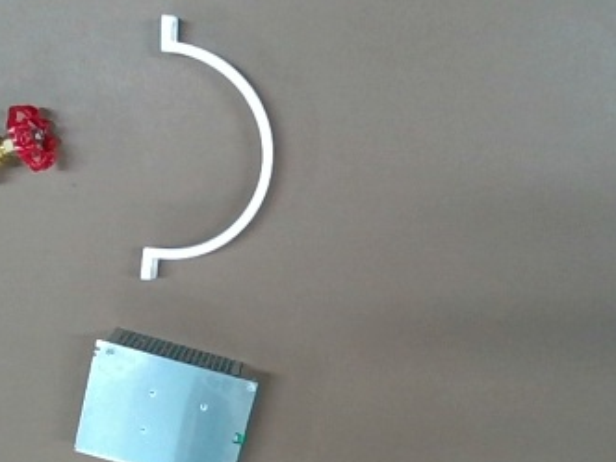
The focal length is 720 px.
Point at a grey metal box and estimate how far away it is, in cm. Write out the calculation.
Location: (166, 407)
Endpoints: (87, 386), (245, 429)
Span in pixels = √((245 − 87)² + (429 − 386)²) = 164 px
Actual span ≈ 12.8 cm
Depth = focal length × actual span / span in pixels = 720 × 12.8 / 164 = 56.2 cm
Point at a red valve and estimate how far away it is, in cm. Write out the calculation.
Location: (30, 132)
Endpoints: (32, 106), (32, 169)
Span in pixels = 169 − 106 = 63 px
Actual span ≈ 4.7 cm
Depth = focal length × actual span / span in pixels = 720 × 4.7 / 63 = 53.7 cm
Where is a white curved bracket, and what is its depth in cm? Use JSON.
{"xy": [169, 26], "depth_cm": 52.1}
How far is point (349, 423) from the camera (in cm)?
59.8
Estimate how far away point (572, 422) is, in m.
0.58
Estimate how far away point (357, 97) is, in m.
0.54
